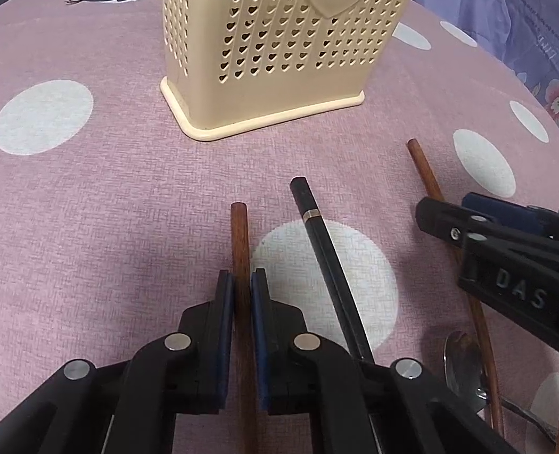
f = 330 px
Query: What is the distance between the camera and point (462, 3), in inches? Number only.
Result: 21.4
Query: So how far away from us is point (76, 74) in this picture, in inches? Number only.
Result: 6.8
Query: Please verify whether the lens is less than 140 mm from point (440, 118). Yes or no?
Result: No.
